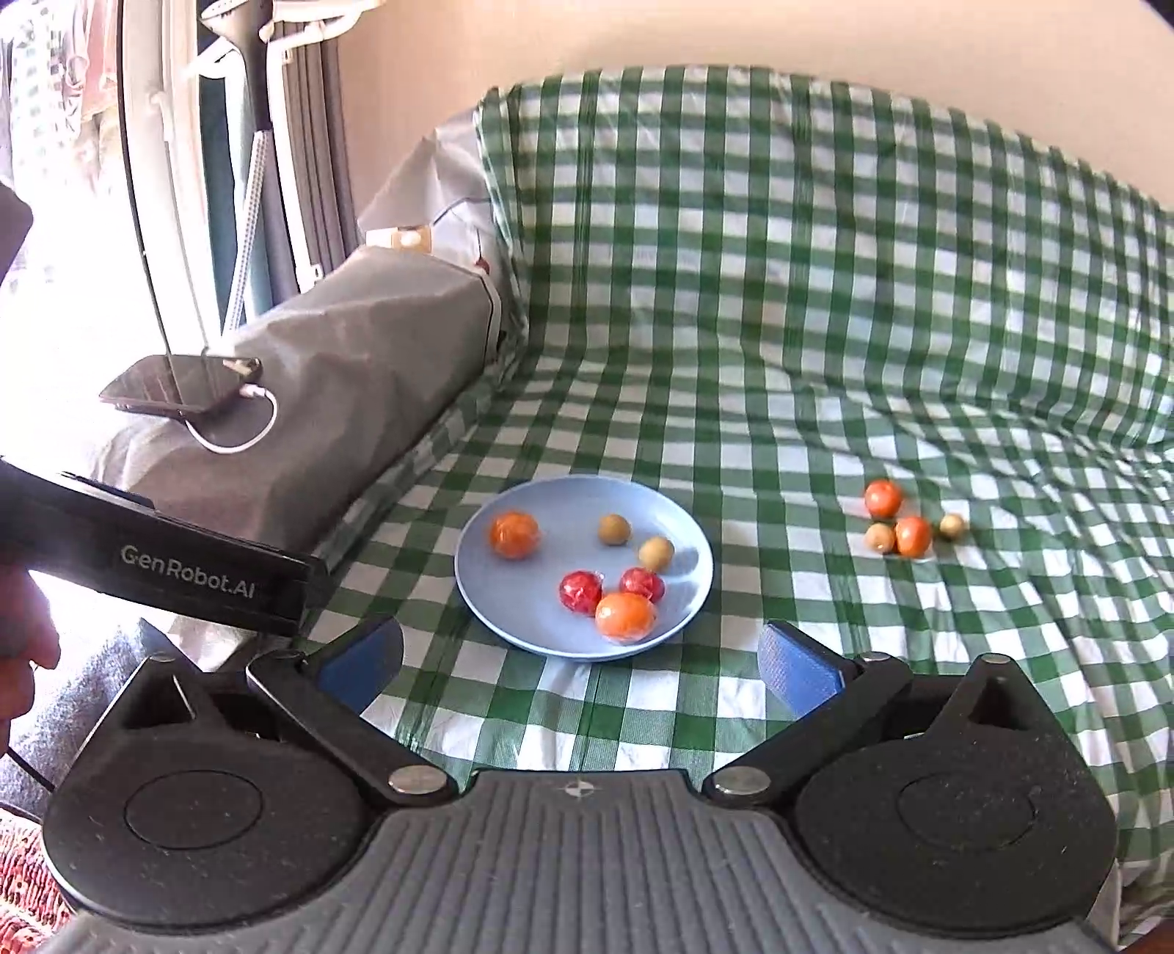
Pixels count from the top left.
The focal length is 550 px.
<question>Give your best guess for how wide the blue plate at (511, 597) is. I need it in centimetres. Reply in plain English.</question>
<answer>19.6 cm or so.</answer>
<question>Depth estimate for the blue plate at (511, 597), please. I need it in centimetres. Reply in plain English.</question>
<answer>About 40.6 cm.</answer>
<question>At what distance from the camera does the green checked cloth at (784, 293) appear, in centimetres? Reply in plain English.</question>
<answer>Roughly 66.7 cm from the viewpoint.</answer>
